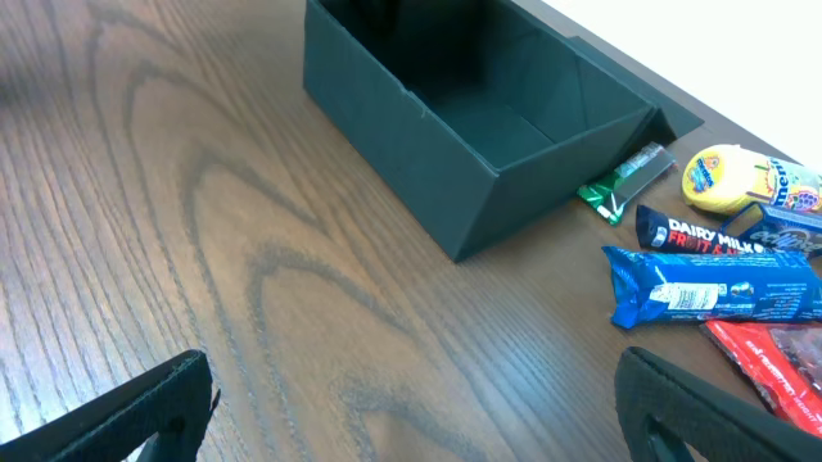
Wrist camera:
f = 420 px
To be horizontally centred in the photo, the red packet at 775,350 would need to move left.
In image coordinates, the gripper lies on the following side of the blue Eclipse pack at 746,286: left.
